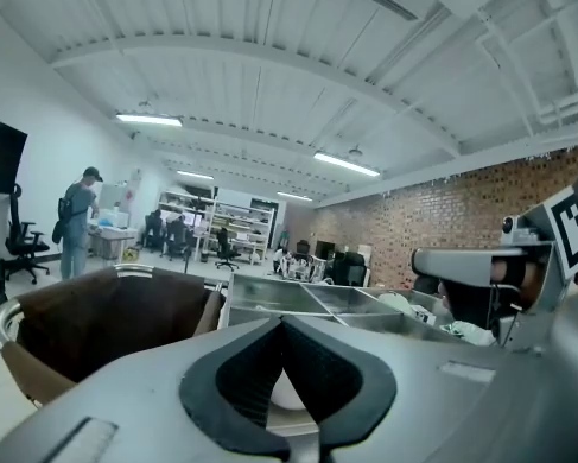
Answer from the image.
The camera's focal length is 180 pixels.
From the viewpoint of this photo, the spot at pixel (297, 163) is 365.0 cm away.
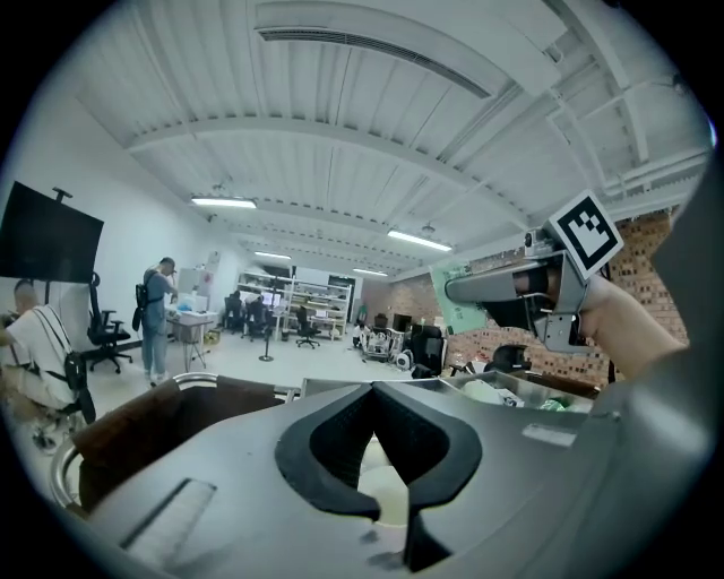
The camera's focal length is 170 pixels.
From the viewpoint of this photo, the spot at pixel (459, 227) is 256.9 cm away.
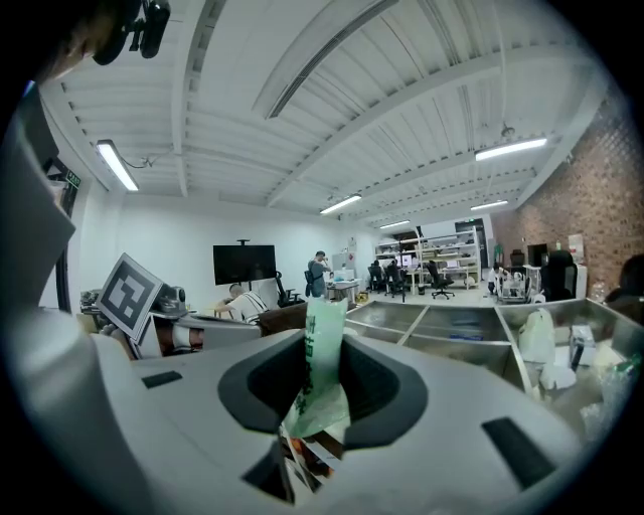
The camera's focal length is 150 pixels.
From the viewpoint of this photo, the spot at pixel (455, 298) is 298.6 cm away.
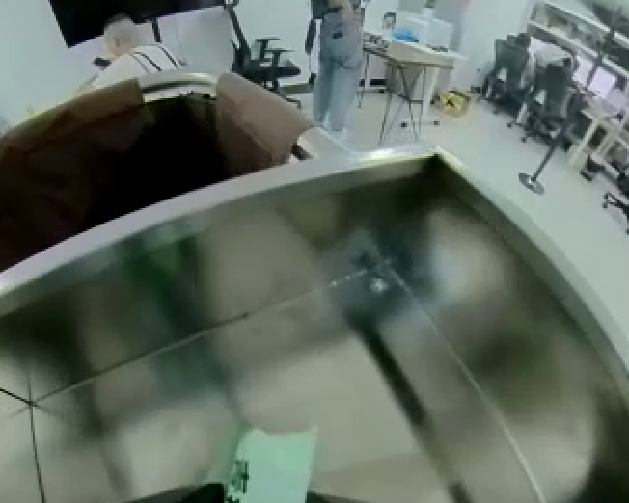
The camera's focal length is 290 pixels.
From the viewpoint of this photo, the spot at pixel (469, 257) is 12.2 cm away.
